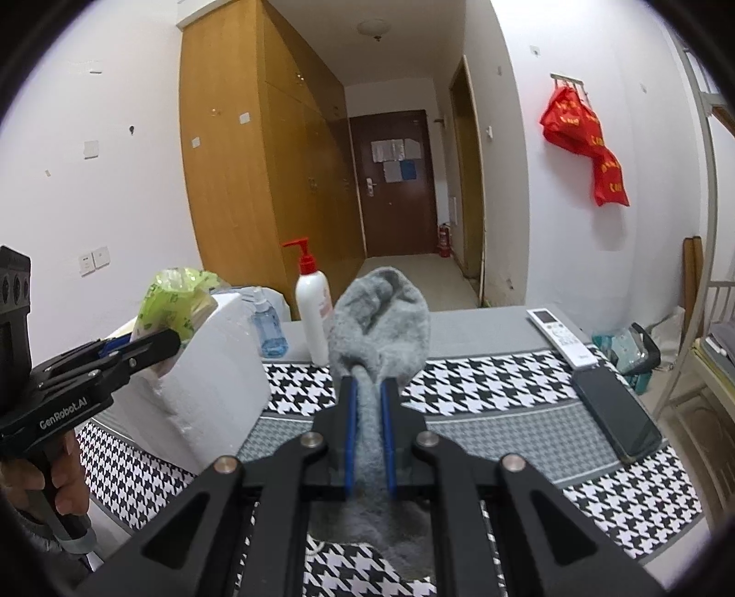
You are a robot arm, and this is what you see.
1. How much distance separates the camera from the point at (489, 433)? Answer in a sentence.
From the viewpoint of this photo, the point at (489, 433) is 27.7 cm away.
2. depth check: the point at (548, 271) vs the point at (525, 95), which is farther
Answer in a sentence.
Of the point at (548, 271) and the point at (525, 95), the more remote from the camera is the point at (548, 271).
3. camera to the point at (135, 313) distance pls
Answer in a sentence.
In this image, the depth of the point at (135, 313) is roughly 102.8 cm.
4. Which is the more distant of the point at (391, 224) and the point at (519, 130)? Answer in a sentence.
Between the point at (391, 224) and the point at (519, 130), the one lying at greater depth is the point at (391, 224).
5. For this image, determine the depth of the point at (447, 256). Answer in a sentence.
Looking through the camera, the point at (447, 256) is about 359.0 cm away.
